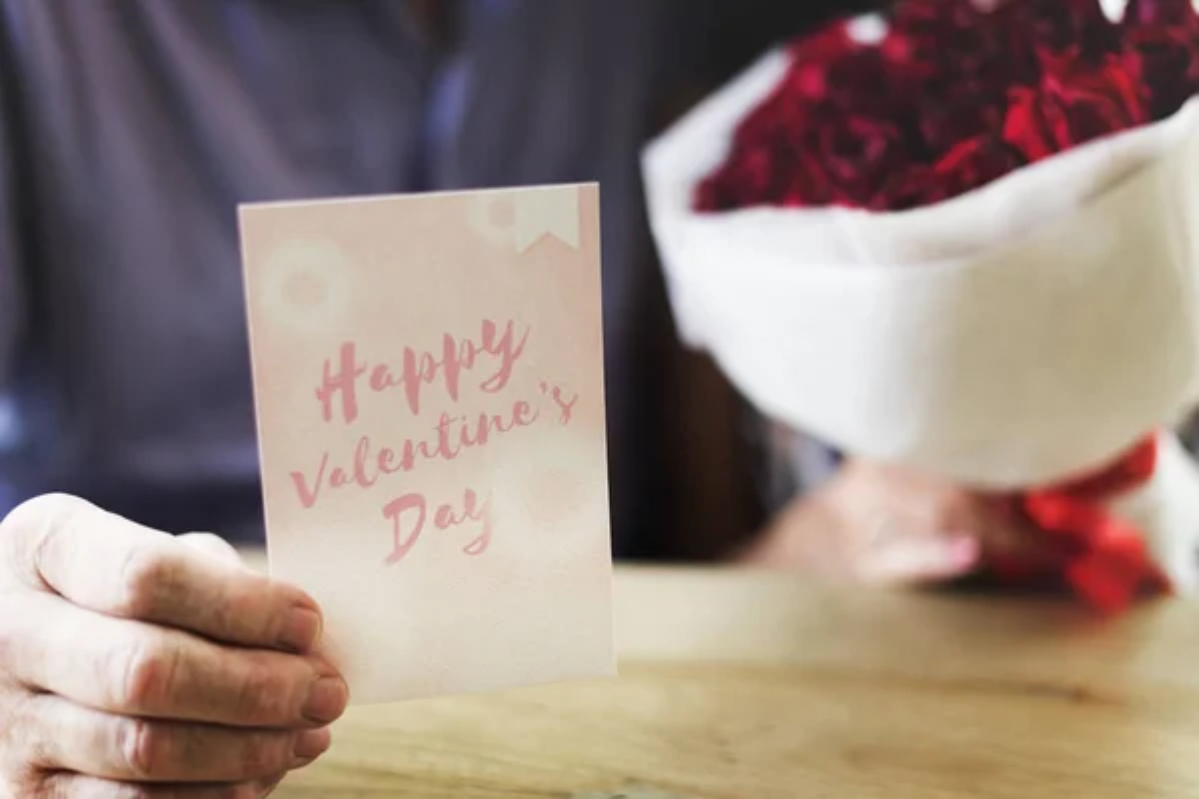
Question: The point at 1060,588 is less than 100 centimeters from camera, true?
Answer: yes

